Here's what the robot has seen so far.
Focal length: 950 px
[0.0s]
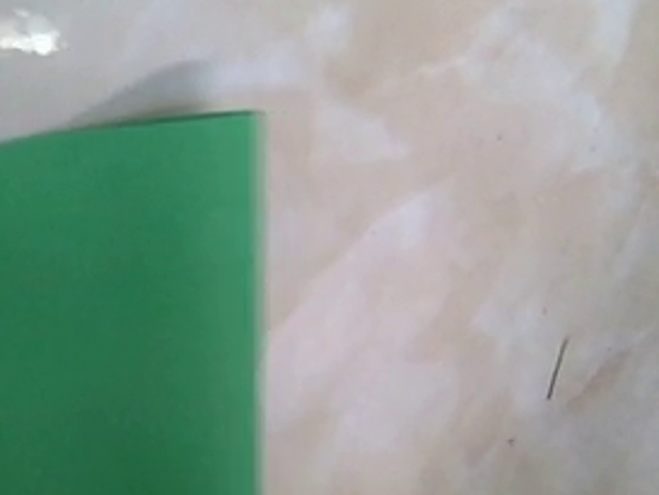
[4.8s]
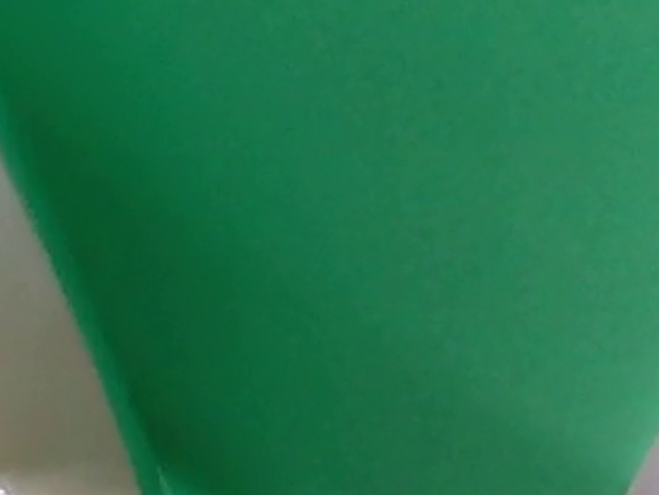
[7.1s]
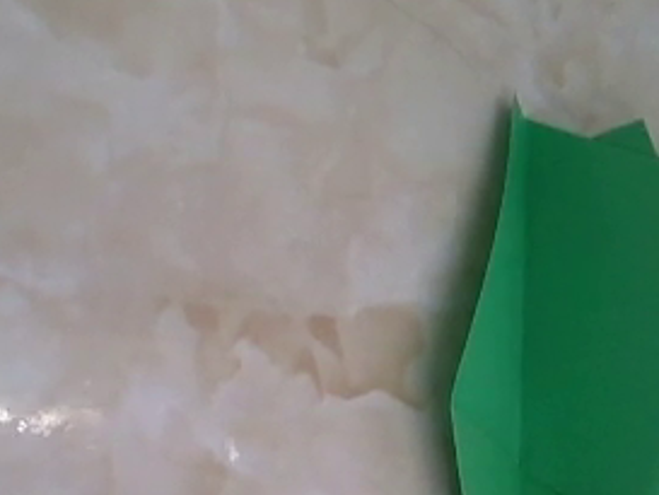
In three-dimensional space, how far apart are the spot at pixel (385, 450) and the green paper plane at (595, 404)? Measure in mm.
The distance is about 60 mm.

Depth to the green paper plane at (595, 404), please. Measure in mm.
It's 273 mm away.

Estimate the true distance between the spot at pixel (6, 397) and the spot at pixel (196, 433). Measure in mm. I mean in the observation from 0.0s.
They're about 22 mm apart.

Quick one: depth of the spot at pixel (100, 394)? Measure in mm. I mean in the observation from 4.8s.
I'd say 112 mm.

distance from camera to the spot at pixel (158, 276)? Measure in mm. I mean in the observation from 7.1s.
Approximately 217 mm.

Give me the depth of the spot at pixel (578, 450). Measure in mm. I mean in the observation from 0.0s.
167 mm from the camera.

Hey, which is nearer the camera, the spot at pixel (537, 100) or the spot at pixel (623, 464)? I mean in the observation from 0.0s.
Pretty sure it's the spot at pixel (537, 100).

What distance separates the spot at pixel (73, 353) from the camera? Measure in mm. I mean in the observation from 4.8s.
Roughly 109 mm.

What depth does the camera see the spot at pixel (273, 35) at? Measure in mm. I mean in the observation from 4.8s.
The depth is 73 mm.

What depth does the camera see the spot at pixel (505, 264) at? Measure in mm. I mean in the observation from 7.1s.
It's roughly 282 mm from the lens.

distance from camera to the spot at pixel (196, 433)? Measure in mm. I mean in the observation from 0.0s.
That's 88 mm.

